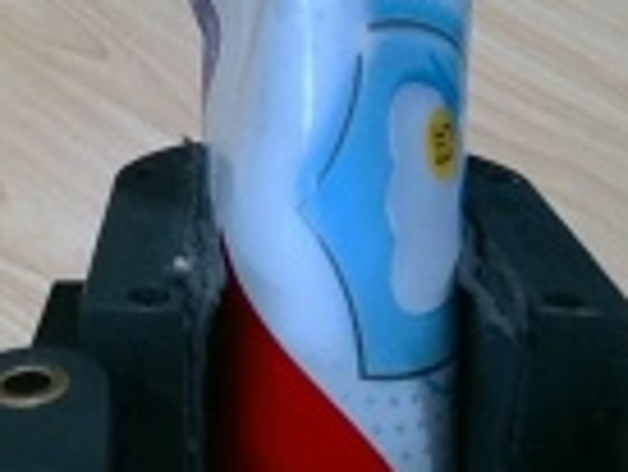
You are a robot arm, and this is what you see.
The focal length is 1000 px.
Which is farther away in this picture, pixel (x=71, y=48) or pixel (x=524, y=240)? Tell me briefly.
Probably pixel (x=71, y=48).
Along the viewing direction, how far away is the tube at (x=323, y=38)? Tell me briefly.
It's 8.1 centimeters away.
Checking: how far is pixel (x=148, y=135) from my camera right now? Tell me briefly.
Estimated at 31.6 centimeters.
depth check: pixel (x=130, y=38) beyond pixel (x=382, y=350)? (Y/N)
Y
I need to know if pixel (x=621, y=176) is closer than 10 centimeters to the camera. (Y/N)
N
